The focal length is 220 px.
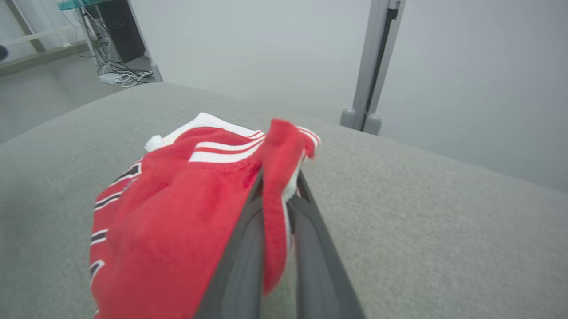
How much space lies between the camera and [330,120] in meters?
0.67

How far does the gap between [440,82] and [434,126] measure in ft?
0.35

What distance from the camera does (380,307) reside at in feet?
0.47

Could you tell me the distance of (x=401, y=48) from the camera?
46.0 cm

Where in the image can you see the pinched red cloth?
(277, 186)

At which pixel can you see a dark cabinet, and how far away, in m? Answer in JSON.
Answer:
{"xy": [115, 30], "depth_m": 1.656}

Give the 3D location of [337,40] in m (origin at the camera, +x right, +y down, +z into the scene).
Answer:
(0.136, -0.284, 0.526)

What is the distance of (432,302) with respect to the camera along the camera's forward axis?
14.3cm

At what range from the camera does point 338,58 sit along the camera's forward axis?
1.799 ft

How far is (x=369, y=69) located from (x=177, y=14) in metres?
0.71

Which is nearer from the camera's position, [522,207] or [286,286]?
[286,286]

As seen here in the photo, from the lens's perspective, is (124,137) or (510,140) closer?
(124,137)

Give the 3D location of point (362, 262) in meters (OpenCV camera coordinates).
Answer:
(0.063, 0.082, 0.166)

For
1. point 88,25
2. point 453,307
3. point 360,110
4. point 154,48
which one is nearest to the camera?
point 453,307

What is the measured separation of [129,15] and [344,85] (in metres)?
2.01

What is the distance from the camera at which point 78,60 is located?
2.05m

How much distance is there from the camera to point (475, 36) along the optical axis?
379 millimetres

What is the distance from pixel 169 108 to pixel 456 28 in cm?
55.4

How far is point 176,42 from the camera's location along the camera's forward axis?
33.93 inches
